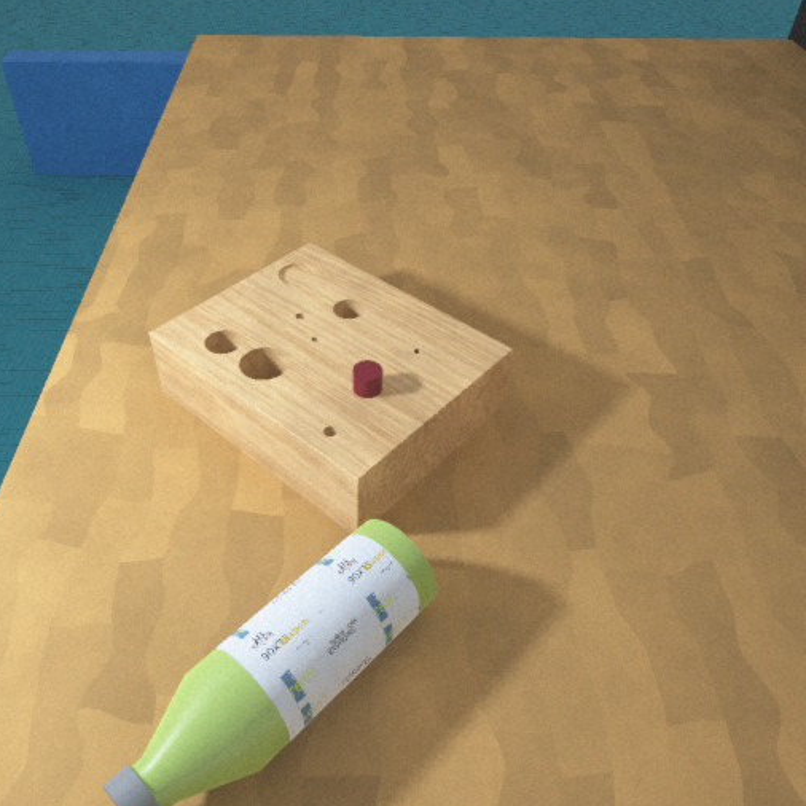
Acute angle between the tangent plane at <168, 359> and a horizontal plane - 90°
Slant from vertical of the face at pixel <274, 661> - 76°
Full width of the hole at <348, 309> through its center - 2.5 cm
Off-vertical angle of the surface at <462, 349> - 90°
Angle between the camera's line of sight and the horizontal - 44°
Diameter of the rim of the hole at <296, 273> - 3.0 cm
